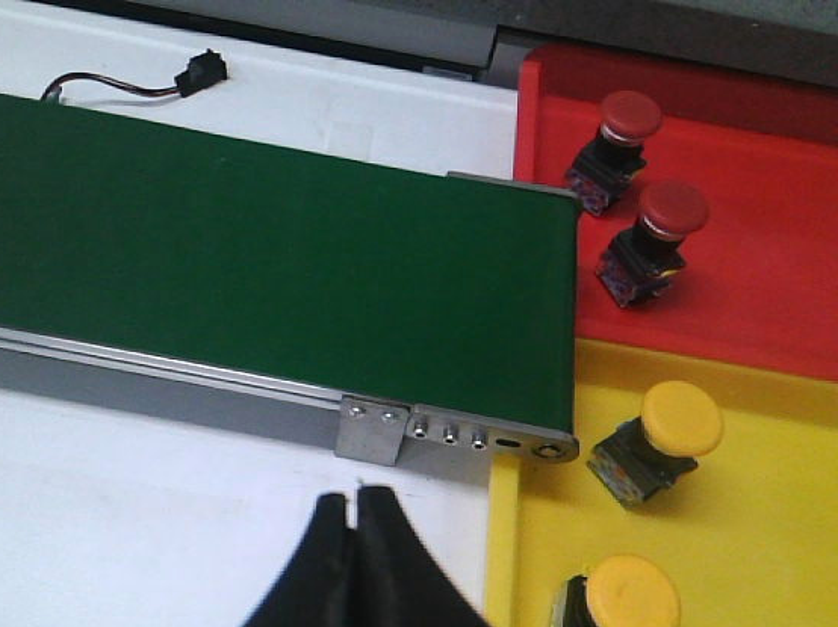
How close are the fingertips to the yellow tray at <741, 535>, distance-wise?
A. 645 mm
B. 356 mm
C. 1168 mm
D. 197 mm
B. 356 mm
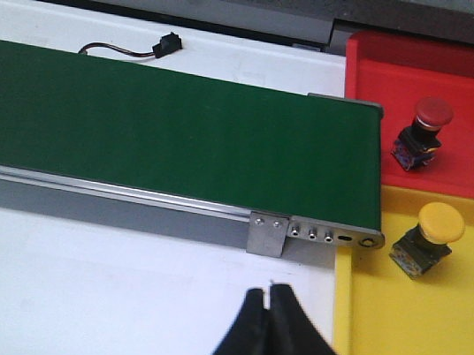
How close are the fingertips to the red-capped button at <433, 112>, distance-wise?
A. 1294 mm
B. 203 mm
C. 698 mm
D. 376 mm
D. 376 mm
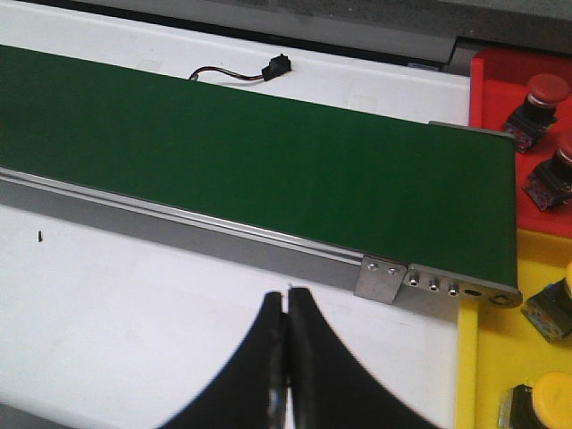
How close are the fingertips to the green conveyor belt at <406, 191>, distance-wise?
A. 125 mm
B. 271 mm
B. 271 mm
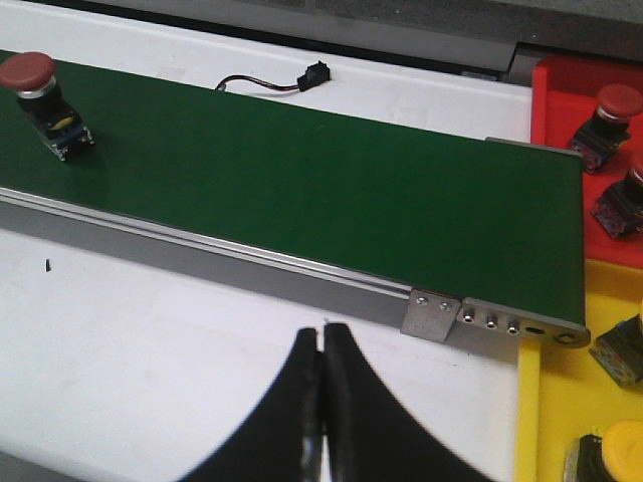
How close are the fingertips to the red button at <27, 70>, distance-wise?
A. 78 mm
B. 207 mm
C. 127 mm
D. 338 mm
D. 338 mm
